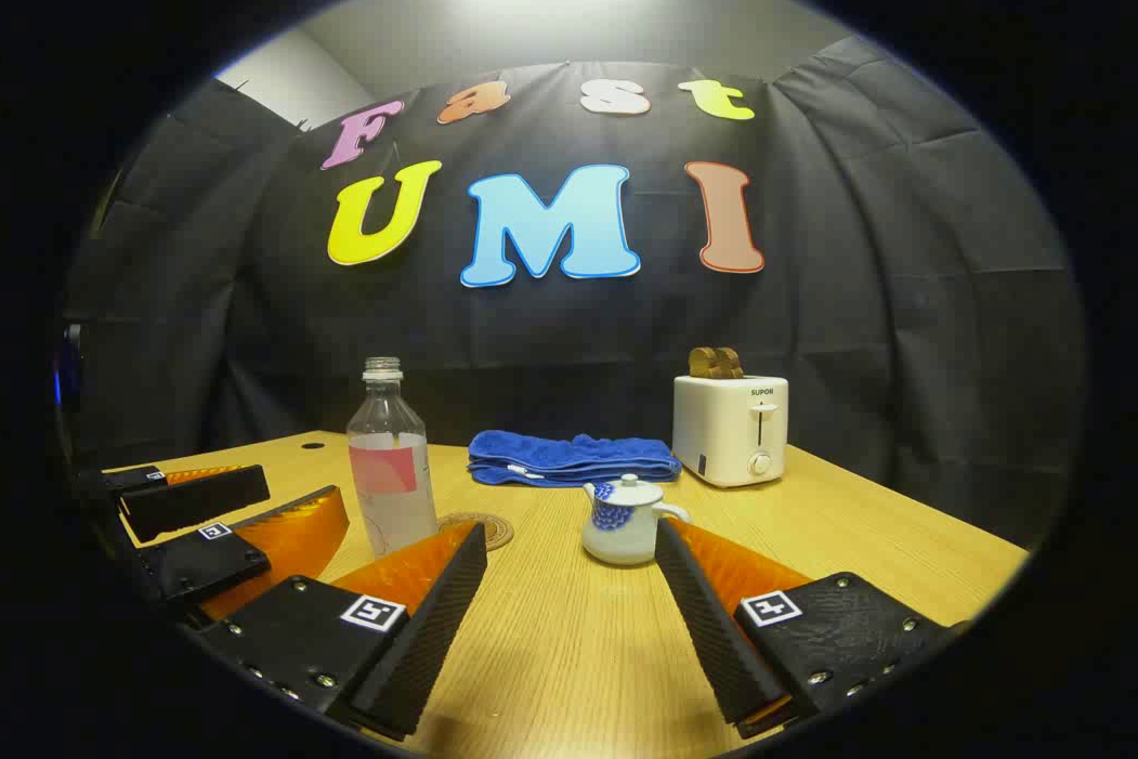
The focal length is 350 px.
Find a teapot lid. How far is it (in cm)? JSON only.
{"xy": [630, 492], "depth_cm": 31.3}
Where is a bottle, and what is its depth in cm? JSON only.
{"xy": [389, 462], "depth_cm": 23.8}
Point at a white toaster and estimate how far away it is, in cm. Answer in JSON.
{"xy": [726, 410], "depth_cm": 44.6}
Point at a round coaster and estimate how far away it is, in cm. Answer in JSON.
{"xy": [495, 527], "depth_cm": 35.8}
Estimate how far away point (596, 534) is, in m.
0.302
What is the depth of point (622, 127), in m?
0.663
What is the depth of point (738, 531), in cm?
31.4
